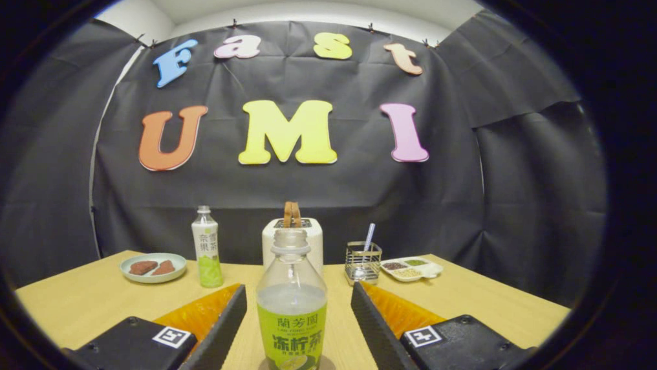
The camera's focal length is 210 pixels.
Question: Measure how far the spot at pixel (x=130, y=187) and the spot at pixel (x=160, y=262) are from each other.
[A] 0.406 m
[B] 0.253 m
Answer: [A] 0.406 m

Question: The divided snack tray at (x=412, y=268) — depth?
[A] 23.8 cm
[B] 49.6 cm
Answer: [B] 49.6 cm

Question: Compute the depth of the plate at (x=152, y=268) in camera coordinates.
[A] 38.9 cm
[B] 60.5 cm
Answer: [A] 38.9 cm

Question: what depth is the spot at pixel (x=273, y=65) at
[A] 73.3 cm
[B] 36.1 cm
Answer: [A] 73.3 cm

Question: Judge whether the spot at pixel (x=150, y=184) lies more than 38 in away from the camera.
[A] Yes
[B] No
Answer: [B] No

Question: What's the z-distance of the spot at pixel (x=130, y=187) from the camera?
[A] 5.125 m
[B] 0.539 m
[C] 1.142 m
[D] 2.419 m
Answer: [B] 0.539 m

